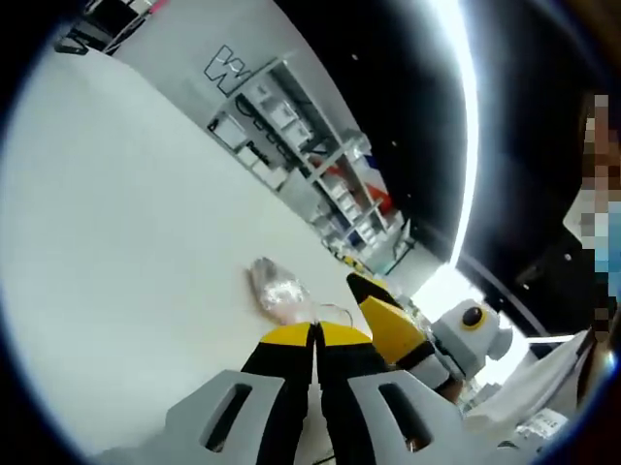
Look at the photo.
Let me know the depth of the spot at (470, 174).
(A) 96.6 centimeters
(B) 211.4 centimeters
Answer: (B)
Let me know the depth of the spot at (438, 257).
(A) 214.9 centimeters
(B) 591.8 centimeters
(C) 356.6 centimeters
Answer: (B)
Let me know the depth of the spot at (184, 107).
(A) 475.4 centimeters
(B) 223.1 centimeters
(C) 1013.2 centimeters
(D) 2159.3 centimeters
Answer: (B)
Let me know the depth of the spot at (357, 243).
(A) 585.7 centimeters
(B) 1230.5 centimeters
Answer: (A)
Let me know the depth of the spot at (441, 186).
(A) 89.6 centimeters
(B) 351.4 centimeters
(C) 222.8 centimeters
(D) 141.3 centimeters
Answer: (B)
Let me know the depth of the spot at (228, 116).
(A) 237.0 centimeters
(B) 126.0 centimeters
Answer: (A)
